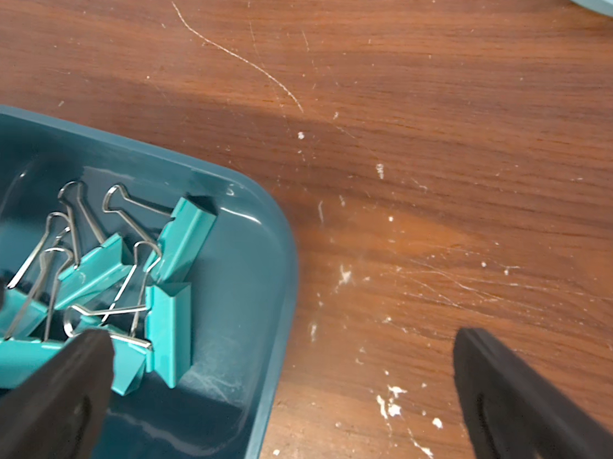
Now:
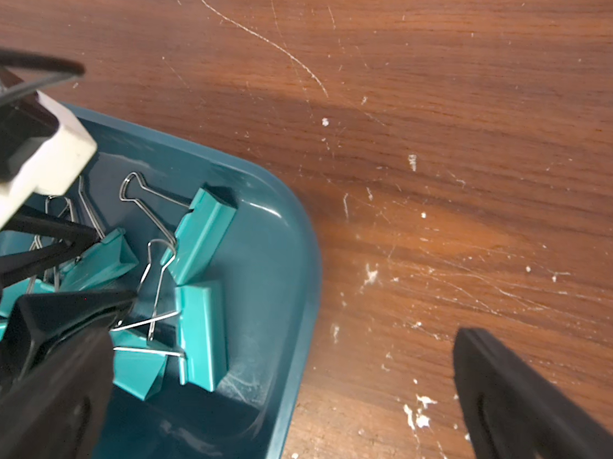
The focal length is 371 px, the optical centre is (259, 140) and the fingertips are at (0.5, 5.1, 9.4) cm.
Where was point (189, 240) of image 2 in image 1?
[172, 245]
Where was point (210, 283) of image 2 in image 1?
[185, 284]
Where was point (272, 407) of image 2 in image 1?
[253, 406]
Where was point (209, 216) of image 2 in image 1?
[190, 223]
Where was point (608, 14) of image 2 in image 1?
[543, 39]
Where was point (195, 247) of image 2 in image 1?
[178, 251]
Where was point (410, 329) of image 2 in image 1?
[381, 324]
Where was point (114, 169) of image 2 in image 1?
[100, 182]
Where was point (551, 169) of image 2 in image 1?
[500, 175]
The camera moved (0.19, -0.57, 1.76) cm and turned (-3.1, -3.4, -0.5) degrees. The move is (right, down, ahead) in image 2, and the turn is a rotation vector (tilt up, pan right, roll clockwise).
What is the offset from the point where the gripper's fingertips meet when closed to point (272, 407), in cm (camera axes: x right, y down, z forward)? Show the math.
Match in image 1: (253, 406)
Lens distortion: small
Without the rotation = (253, 406) rotated by (3.1, 3.4, 0.5) degrees = (273, 377)
Parallax in y = 377 - 407 = -30 px
Pixels from centre = 377 - 140 = 237 px
Depth = (focal length · move down - pixels from centre · move ahead) / parallax = (371 · (-0.57) - 237 · 1.76) / (-30) = (-211.47 - 417.12) / (-30) = -628.59 / (-30) = 21.0 cm
Right of the camera ≈ 0.8 cm
Down from the camera ≈ 14.2 cm
From the fingertips = (right, down, depth) - fingertips = (0.8, 14.2, 21.0) - (0.5, 5.1, 9.4) = (0.3, 9.1, 11.6) cm
Between the fingers? no
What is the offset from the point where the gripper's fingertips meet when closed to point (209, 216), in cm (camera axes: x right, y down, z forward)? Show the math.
Match in image 1: (190, 223)
Lens distortion: small, but non-square pixels can throw off triangulation
Estimated depth ≈ 22.9 cm
Right of the camera ≈ -3.1 cm
Down from the camera ≈ 4.4 cm
From the fingertips = (right, down, depth) - fingertips = (-3.1, 4.4, 22.9) - (0.5, 5.1, 9.4) = (-3.6, -0.7, 13.5) cm
Between the fingers? no
